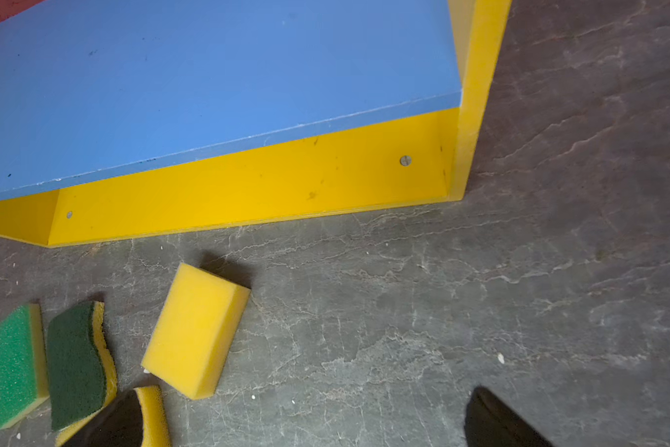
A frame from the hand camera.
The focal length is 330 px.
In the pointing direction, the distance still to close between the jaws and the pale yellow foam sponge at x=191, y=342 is 16.2cm.
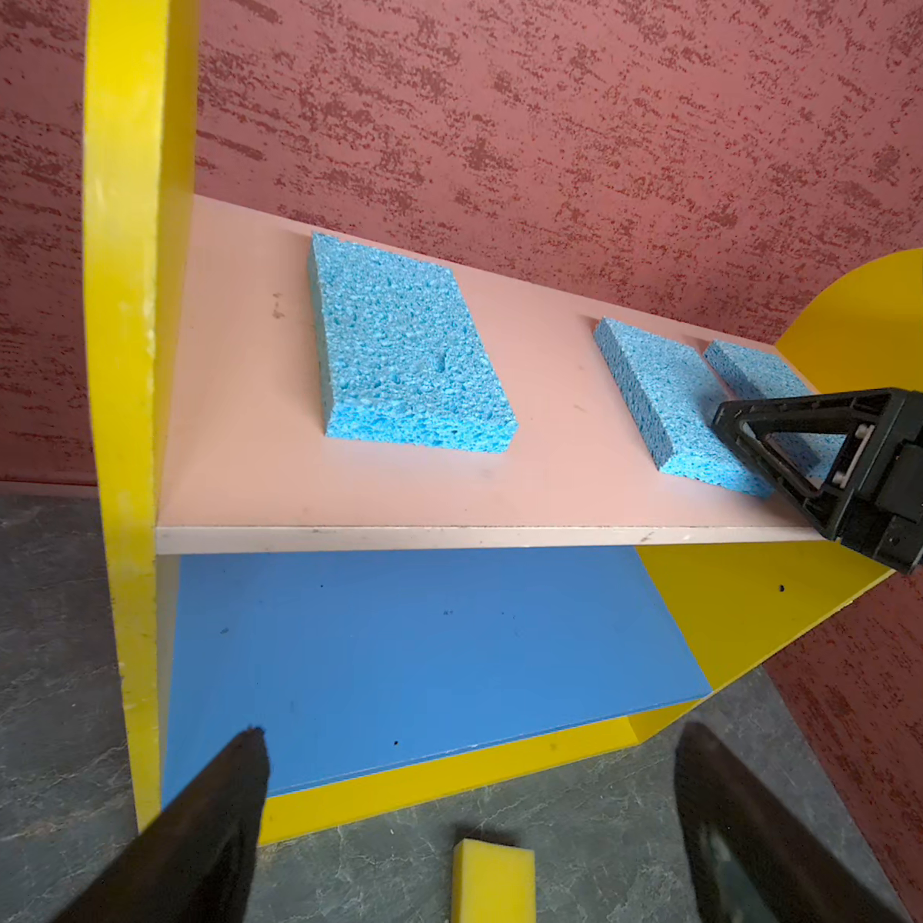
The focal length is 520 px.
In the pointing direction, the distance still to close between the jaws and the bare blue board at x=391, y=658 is 24.9cm.
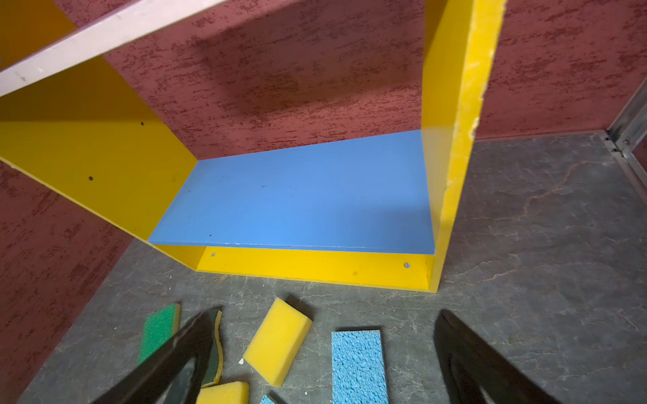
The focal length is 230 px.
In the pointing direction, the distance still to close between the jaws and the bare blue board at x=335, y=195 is 24.9cm.
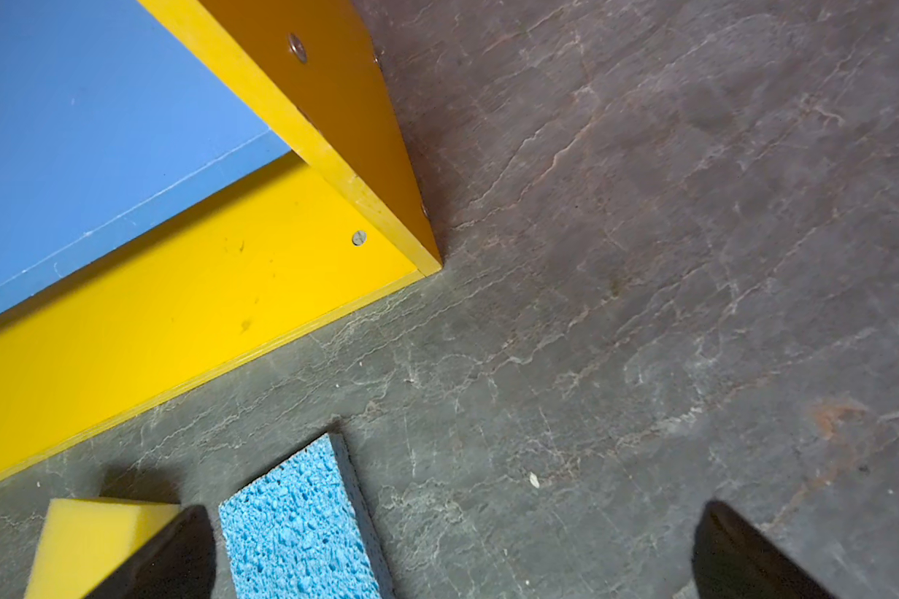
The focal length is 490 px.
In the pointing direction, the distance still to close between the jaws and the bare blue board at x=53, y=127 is 15.0cm.
